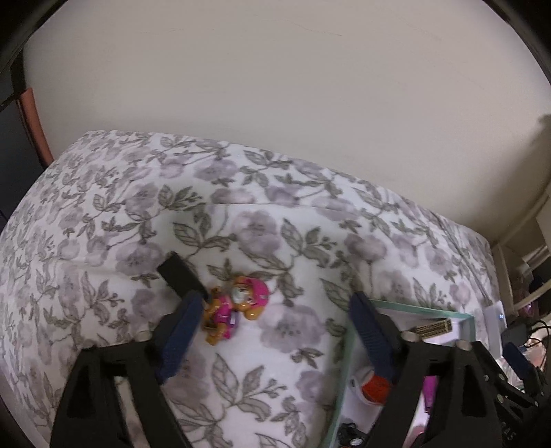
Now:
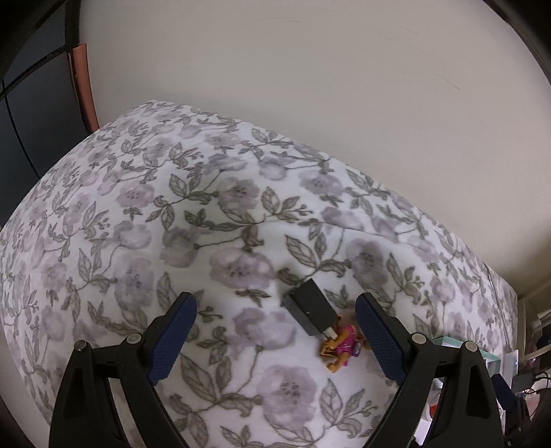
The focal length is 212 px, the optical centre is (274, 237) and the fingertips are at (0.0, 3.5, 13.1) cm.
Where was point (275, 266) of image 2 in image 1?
[164, 251]
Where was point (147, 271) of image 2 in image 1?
[75, 273]
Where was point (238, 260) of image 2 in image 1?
[135, 252]
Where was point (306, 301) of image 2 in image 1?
[166, 273]
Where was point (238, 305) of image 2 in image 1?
[133, 288]
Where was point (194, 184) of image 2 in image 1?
[110, 197]
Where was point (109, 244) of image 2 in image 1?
[53, 259]
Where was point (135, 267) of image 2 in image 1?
[68, 272]
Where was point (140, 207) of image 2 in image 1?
[73, 227]
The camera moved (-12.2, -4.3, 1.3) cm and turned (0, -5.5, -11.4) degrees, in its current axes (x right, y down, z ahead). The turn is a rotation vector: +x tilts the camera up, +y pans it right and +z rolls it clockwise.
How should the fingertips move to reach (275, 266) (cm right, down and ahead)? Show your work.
Same point in image 1: (164, 251)
Lens distortion: too large to triangulate
Estimated depth ≈ 24.8 cm
Right of the camera = (x − centre x) × depth ÷ focal length = (275 − 274) × 24.8 ÷ 212 = 0.1 cm
Down from the camera = (y − centre y) × depth ÷ focal length = (266 − 237) × 24.8 ÷ 212 = 3.4 cm
From the fingertips = (right, down, depth) − fingertips = (0.1, 3.4, 24.8) − (0.0, 3.5, 13.1) = (0.1, -0.1, 11.7) cm
Between the fingers? no
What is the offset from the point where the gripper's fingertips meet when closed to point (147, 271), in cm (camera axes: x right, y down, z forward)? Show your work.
Same point in image 1: (75, 273)
Lens distortion: too large to triangulate
Estimated depth ≈ 21.2 cm
Right of the camera ≈ -14.8 cm
Down from the camera ≈ 3.9 cm
From the fingertips = (right, down, depth) − fingertips = (-14.8, 3.9, 21.2) − (0.0, 3.5, 13.1) = (-14.8, 0.4, 8.1) cm
Between the fingers? no
